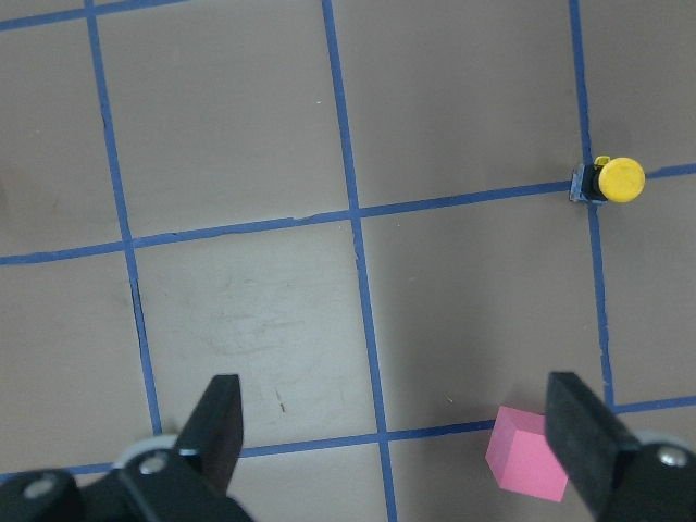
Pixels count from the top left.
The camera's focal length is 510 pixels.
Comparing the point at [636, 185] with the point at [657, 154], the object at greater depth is the point at [657, 154].
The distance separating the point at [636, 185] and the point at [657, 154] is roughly 104 mm.
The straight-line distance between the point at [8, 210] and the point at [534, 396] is 583 mm.
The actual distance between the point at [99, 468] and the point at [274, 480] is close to 191 mm.
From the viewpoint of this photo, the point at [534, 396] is 531 mm away.
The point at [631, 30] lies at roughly 500 mm from the camera.
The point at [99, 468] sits 549 mm from the camera.
